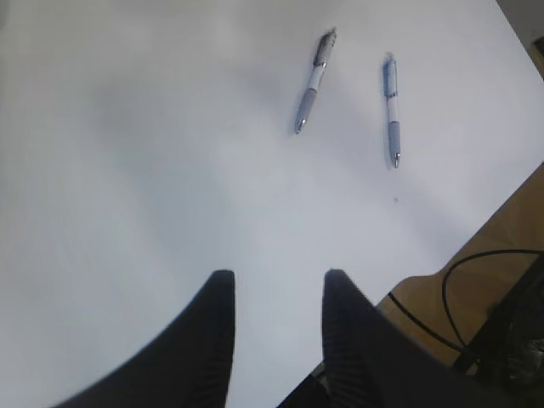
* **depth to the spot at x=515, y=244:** 1672 mm.
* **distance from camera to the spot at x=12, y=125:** 327 mm.
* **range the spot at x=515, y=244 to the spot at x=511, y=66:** 1267 mm.
